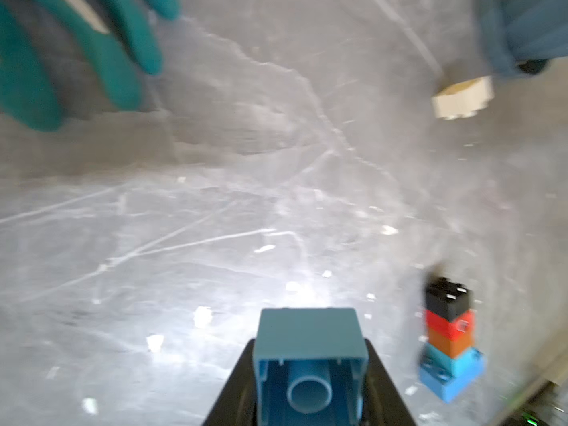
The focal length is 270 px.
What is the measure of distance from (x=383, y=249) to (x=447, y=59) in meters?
0.18

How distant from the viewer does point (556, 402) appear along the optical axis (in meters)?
0.42

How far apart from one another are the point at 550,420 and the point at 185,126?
0.65 metres

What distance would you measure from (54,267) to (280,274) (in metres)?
0.13

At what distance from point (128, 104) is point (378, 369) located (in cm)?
15.6

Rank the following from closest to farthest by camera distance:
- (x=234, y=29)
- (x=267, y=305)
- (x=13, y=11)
1. (x=13, y=11)
2. (x=234, y=29)
3. (x=267, y=305)

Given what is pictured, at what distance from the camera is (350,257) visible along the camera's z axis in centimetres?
22.7

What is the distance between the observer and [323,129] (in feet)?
0.66

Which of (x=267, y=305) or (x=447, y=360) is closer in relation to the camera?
(x=267, y=305)

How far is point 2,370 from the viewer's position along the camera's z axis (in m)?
0.15

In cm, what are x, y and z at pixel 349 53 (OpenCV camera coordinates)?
(5.2, -11.6, 20.1)

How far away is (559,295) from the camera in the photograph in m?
0.41

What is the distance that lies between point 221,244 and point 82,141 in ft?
0.30

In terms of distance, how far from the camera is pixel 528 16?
223 mm

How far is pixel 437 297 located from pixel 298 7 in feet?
0.86

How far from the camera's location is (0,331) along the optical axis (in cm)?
14.6

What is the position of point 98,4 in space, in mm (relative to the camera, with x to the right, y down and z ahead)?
(-91, -97, 136)

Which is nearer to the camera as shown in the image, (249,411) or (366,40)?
(249,411)

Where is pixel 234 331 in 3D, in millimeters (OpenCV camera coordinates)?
(-34, 77, 194)

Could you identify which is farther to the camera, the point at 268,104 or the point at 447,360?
the point at 447,360

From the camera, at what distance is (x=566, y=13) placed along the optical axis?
0.20 m

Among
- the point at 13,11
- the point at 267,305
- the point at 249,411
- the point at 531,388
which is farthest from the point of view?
the point at 531,388

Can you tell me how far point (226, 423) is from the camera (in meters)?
0.06
